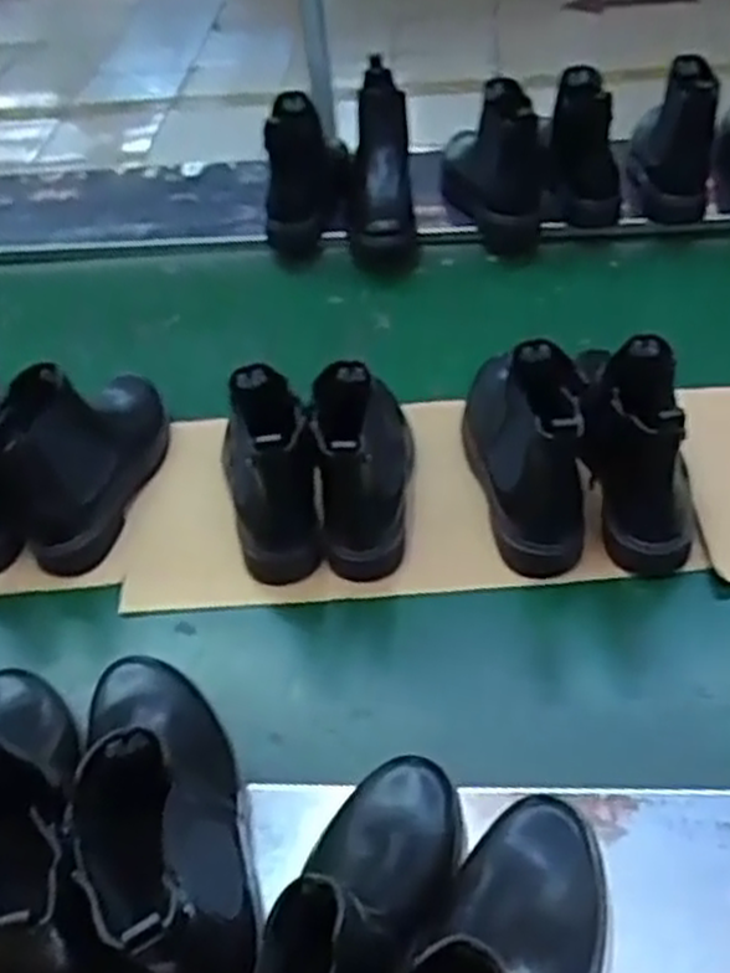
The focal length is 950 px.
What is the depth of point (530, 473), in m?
0.805
